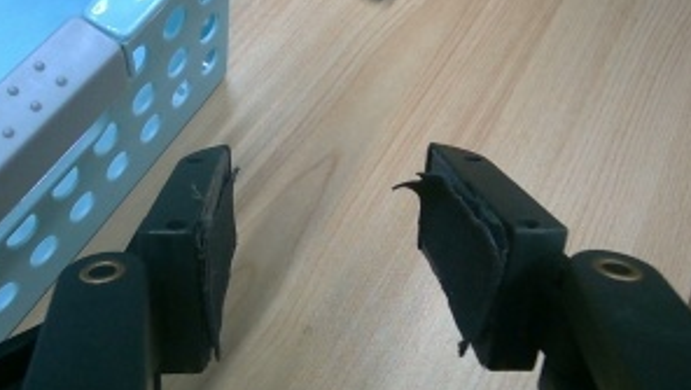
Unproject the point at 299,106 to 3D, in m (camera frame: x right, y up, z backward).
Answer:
(-0.017, 0.032, -0.184)

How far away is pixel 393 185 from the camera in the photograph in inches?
6.98

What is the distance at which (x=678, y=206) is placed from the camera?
196 mm

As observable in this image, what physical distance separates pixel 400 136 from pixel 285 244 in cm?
5.9

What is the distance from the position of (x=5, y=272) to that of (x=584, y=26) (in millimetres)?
233

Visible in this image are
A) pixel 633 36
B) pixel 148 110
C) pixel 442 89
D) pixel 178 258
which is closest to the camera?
pixel 178 258

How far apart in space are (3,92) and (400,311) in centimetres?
12.2

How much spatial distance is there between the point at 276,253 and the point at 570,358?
0.100 m

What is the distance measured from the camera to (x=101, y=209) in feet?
0.473

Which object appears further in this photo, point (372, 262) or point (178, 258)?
point (372, 262)

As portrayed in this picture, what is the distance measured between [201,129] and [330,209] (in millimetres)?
52

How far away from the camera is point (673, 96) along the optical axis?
0.717 ft

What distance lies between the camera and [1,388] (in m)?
0.062

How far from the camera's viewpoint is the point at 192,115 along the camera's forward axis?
0.562ft

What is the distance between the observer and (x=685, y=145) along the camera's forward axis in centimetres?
20.8

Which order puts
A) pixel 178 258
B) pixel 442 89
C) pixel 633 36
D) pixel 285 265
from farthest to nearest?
1. pixel 633 36
2. pixel 442 89
3. pixel 285 265
4. pixel 178 258

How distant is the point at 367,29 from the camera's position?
205 mm

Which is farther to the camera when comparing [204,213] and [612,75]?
[612,75]

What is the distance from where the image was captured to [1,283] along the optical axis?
0.374ft

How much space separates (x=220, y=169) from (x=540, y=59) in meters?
0.164

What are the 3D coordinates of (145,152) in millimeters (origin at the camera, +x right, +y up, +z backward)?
(-62, 13, -152)

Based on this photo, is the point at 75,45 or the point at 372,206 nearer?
the point at 75,45

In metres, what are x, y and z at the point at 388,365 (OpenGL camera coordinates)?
(0.012, -0.050, -0.152)
